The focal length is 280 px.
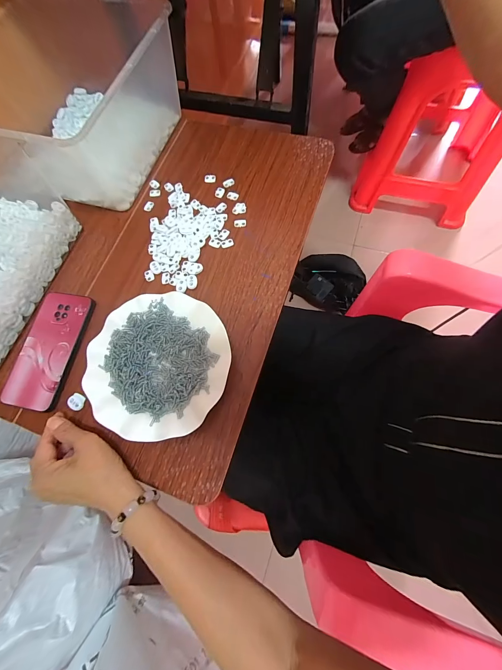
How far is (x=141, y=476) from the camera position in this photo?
33.7 cm

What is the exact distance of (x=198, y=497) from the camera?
321 mm

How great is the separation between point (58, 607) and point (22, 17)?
101.3 centimetres

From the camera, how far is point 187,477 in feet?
1.084

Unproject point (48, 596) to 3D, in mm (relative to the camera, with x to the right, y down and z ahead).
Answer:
(-356, 457, 499)

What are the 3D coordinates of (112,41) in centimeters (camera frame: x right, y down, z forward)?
(-25.8, -54.4, 50.0)

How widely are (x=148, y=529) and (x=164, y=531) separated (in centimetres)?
1.6

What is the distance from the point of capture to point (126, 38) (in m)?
0.497

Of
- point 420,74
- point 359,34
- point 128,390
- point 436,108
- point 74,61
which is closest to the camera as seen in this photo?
point 128,390

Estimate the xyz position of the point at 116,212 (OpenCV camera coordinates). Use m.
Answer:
(-0.227, -0.205, 0.460)

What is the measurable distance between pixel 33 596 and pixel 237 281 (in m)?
0.630

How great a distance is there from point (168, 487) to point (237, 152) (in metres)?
0.528

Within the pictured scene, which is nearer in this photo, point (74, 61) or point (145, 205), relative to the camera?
point (145, 205)

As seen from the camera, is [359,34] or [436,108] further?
[436,108]

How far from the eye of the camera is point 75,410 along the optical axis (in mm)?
363

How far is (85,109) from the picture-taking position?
20.61 inches

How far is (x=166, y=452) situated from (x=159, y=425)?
3.6cm

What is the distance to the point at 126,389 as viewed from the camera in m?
0.349

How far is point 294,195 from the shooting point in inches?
17.38

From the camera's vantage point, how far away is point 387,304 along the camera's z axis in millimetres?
488

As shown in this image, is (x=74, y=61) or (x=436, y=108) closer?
(x=74, y=61)

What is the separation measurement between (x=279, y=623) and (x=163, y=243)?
46.2 centimetres

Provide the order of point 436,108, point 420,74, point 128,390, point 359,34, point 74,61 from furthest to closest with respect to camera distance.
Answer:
1. point 436,108
2. point 420,74
3. point 359,34
4. point 74,61
5. point 128,390
